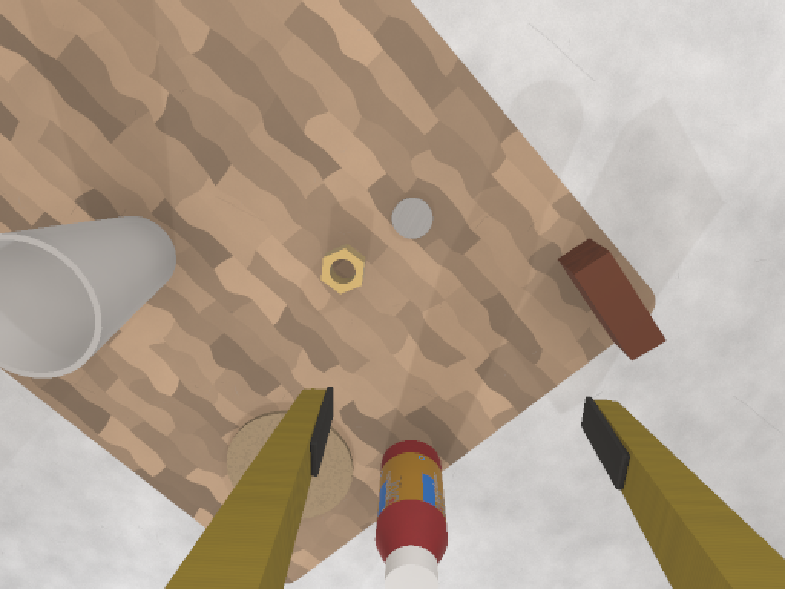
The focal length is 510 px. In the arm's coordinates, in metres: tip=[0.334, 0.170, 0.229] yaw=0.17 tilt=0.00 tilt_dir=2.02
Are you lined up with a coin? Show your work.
Coin: pixel (411, 218)
Where the gripper would land: (424, 213)
Error right in the picture ≈ -0.008 m
Error up in the picture ≈ -0.004 m
Picture right, in the arm's axes = (cos(yaw), sin(yaw)) = (cos(0.17), sin(0.17)) = (0.986, 0.169)
Picture up, in the arm's axes = (-sin(yaw), cos(yaw)) = (-0.169, 0.986)
Move = error right * picture right + error up * picture up = -0.008 * (0.986, 0.169) + (-0.004) * (-0.169, 0.986) = (-0.007, -0.005) m
Target = tip + move = (0.334, 0.170) + (-0.007, -0.005) = (0.327, 0.165) m
Length of the move = sqrt((-0.007)^2 + (-0.005)^2) = 0.009 m
Lined up (within 0.02 m)? 0.009 < 0.02, so yes
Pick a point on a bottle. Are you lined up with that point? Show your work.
Bottle: pixel (411, 516)
Where the gripper would land: (424, 213)
Error right in the picture ≈ -0.003 m
Error up in the picture ≈ -0.167 m
Picture right, in the arm's axes = (cos(yaw), sin(yaw)) = (cos(0.17), sin(0.17)) = (0.986, 0.169)
Picture up, in the arm's axes = (-sin(yaw), cos(yaw)) = (-0.169, 0.986)
Move = error right * picture right + error up * picture up = -0.003 * (0.986, 0.169) + (-0.167) * (-0.169, 0.986) = (0.025, -0.165) m
Target = tip + move = (0.334, 0.170) + (0.025, -0.165) = (0.359, 0.005) m
Length of the move = sqrt(0.025^2 + (-0.165)^2) = 0.167 m
Lined up (within 0.02 m)? 0.167 >= 0.02, so no
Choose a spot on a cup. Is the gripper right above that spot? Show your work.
Cup: pixel (57, 298)
Where the gripper would land: (424, 213)
Error right in the picture ≈ -0.208 m
Error up in the picture ≈ -0.047 m
Picture right, in the arm's axes = (cos(yaw), sin(yaw)) = (cos(0.17), sin(0.17)) = (0.986, 0.169)
Picture up, in the arm's axes = (-sin(yaw), cos(yaw)) = (-0.169, 0.986)
Move = error right * picture right + error up * picture up = -0.208 * (0.986, 0.169) + (-0.047) * (-0.169, 0.986) = (-0.197, -0.081) m
Target = tip + move = (0.334, 0.170) + (-0.197, -0.081) = (0.137, 0.089) m
Length of the move = sqrt((-0.197)^2 + (-0.081)^2) = 0.213 m
Lined up (within 0.02 m)? 0.213 >= 0.02, so no
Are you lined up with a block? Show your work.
Block: pixel (612, 298)
Where the gripper would land: (424, 213)
Error right in the picture ≈ 0.110 m
Error up in the picture ≈ -0.041 m
Picture right, in the arm's axes = (cos(yaw), sin(yaw)) = (cos(0.17), sin(0.17)) = (0.986, 0.169)
Picture up, in the arm's axes = (-sin(yaw), cos(yaw)) = (-0.169, 0.986)
Move = error right * picture right + error up * picture up = 0.110 * (0.986, 0.169) + (-0.041) * (-0.169, 0.986) = (0.115, -0.022) m
Target = tip + move = (0.334, 0.170) + (0.115, -0.022) = (0.449, 0.148) m
Length of the move = sqrt(0.115^2 + (-0.022)^2) = 0.117 m
Lined up (within 0.02 m)? 0.117 >= 0.02, so no
